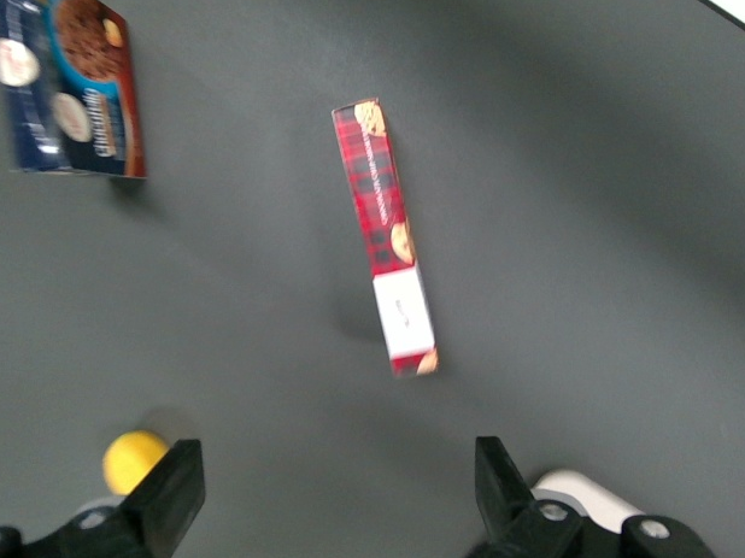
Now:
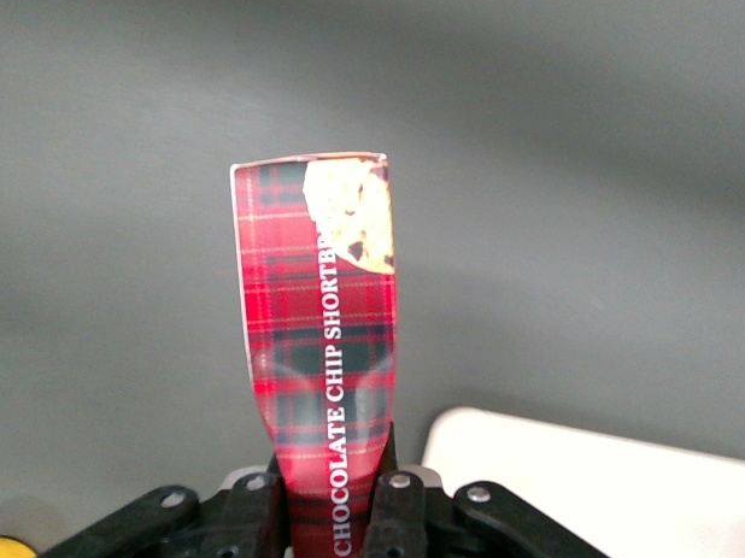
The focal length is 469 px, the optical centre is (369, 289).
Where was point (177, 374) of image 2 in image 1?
[346, 338]
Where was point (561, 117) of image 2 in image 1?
[735, 224]
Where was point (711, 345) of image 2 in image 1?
out of view
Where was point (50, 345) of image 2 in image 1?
[253, 283]
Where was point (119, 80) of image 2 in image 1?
[386, 91]
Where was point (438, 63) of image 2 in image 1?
[648, 151]
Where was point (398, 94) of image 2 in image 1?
[606, 167]
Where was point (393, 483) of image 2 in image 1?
on the gripper
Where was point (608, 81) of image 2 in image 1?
out of view
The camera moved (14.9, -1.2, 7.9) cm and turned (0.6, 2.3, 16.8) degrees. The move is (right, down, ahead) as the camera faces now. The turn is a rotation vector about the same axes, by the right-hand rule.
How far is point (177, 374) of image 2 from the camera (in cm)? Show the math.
In image 1: (346, 338)
Lens distortion: small
Corrected for the turn = (346, 338) rotated by (-0.6, -2.3, -16.8) degrees = (343, 350)
Disparity in x = 343 - 177 = 166 px
Pixels from centre = 343 - 369 = -26 px
Depth = (focal length × move right - pixels from centre × move ahead) / disparity = (469 × 14.9 - (-26) × 7.9) / 166 = (6988.1 - (-205.4)) / 166 = 7193.5 / 166 = 43.3 cm
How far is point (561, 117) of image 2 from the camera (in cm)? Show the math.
In image 1: (735, 224)
Lens distortion: small
Corrected for the turn = (735, 224) rotated by (-0.6, -2.3, -16.8) degrees = (673, 134)
Disparity in x = 673 - 561 = 112 px
Pixels from centre = 673 - 369 = 304 px
Depth = (focal length × move right - pixels from centre × move ahead) / disparity = (469 × 14.9 - 304 × 7.9) / 112 = (6988.1 - 2401.6) / 112 = 4586.5 / 112 = 41.0 cm
